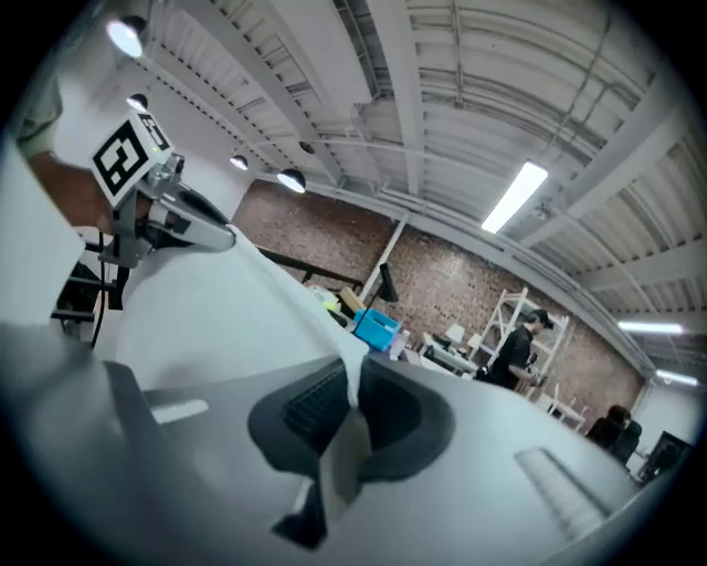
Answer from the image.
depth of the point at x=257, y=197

About 487.6 cm

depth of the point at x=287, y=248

About 391.7 cm

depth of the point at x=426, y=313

About 262.8 cm

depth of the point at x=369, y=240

About 321.3 cm

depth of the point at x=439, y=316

About 255.4 cm

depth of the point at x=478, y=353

About 216.5 cm

